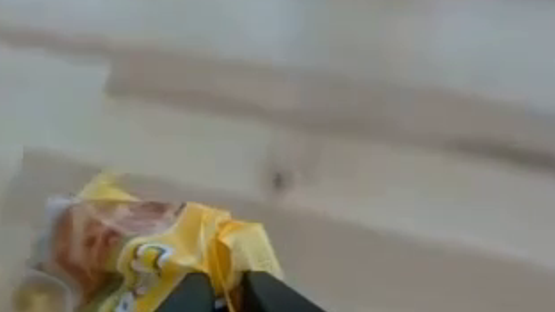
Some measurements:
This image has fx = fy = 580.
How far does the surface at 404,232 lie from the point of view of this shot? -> 0.199 m.
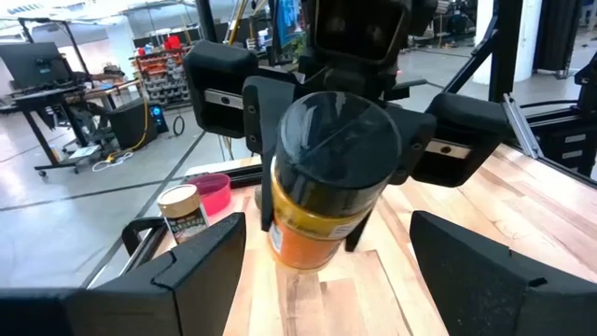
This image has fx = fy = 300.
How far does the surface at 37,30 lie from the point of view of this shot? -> 3.829 m.
